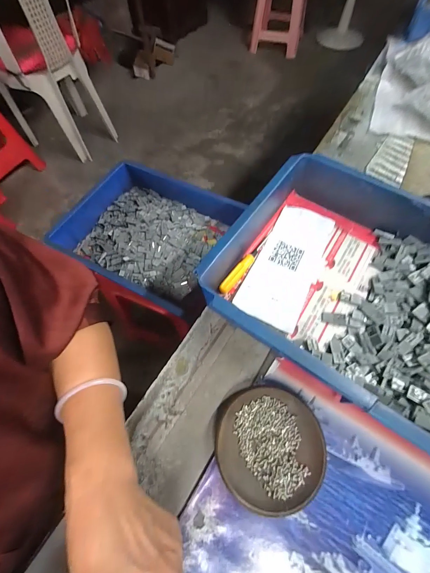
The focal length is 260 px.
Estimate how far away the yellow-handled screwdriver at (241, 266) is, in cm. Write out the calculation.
Opposite edges: (268, 234), (219, 293)
True size parallel to the image plane ≈ 11.2 cm
Apparent size = √((268 − 219)² + (293 − 234)²) = 77 px
Distance = focal length × true size / apparent size = 260 × 11.2 / 77 = 37.8 cm
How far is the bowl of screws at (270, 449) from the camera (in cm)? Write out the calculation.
Opposite edges: (269, 382), (269, 517)
True size parallel to the image plane ≈ 14.6 cm
Apparent size = 517 − 382 = 135 px
Distance = focal length × true size / apparent size = 260 × 14.6 / 135 = 28.1 cm
